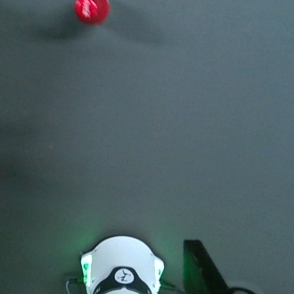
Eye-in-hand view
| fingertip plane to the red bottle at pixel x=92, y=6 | 312 mm |
